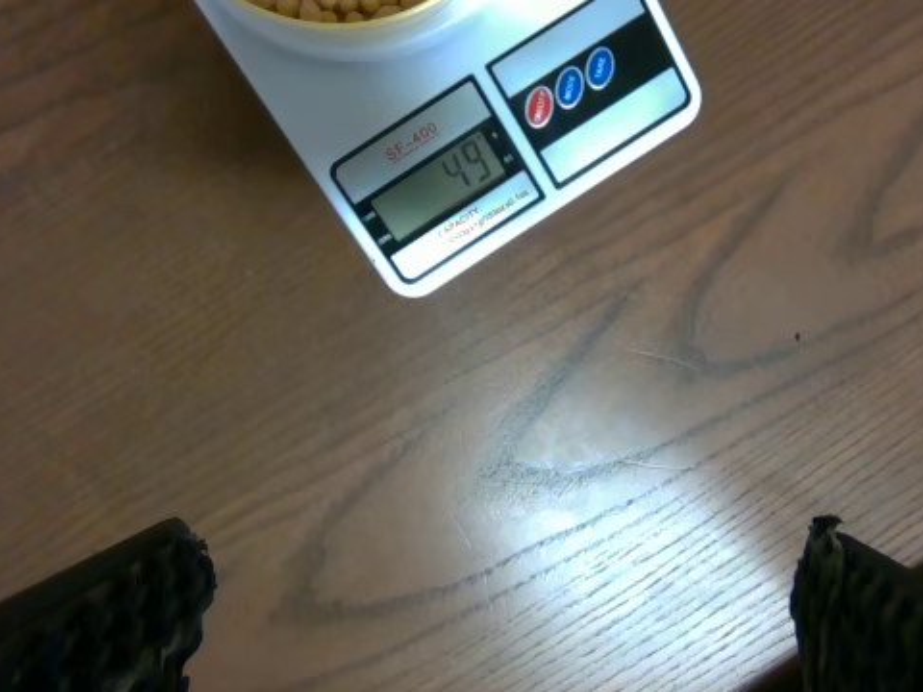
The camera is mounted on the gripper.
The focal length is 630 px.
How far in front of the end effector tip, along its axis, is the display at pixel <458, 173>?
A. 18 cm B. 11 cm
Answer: A
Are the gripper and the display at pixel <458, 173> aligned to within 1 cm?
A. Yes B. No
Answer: B
